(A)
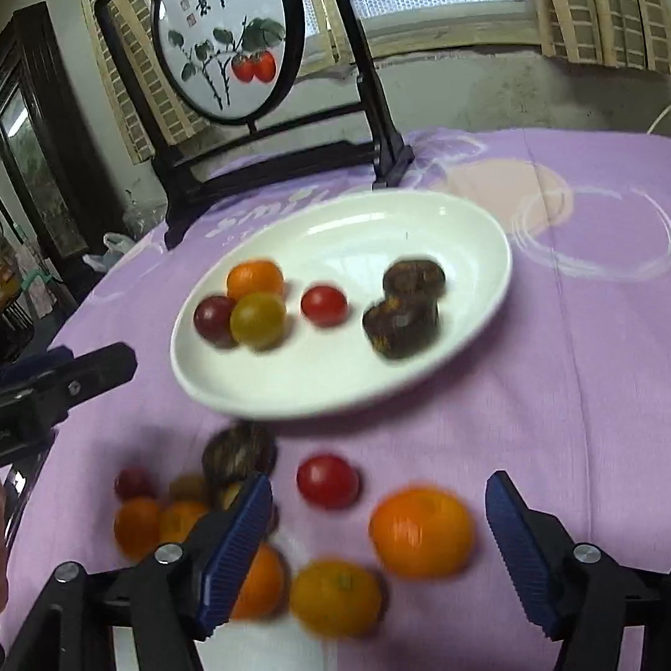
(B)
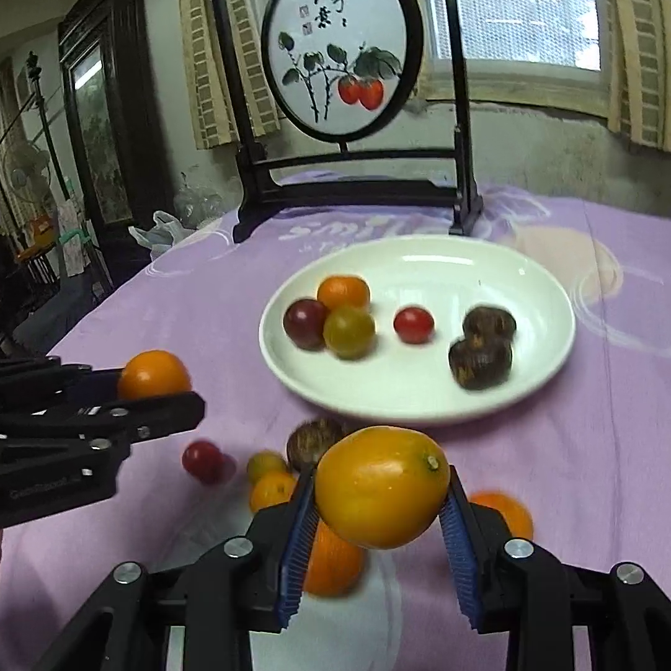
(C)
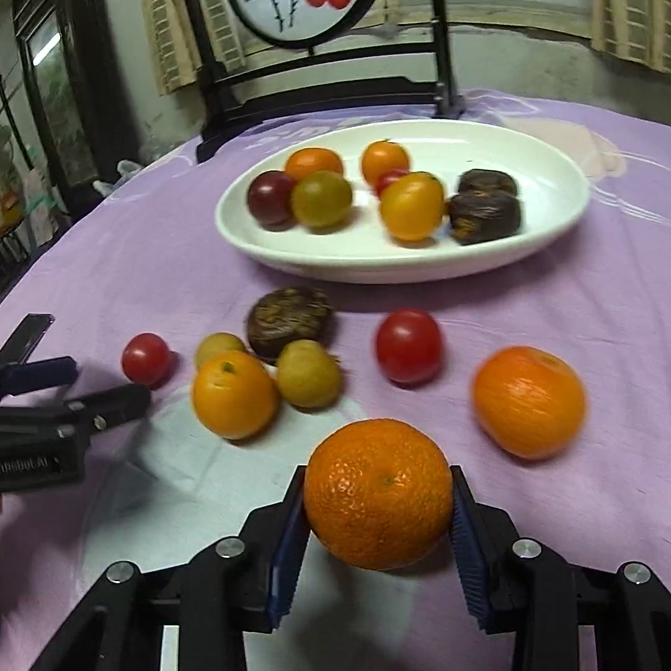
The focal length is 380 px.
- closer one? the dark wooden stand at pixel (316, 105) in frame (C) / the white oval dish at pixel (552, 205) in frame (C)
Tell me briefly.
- The nearer one is the white oval dish.
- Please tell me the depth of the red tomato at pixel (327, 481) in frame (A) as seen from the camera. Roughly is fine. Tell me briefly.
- I'd say 167 millimetres.
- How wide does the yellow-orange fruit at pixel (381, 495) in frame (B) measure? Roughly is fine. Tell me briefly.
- Looks like 37 millimetres.
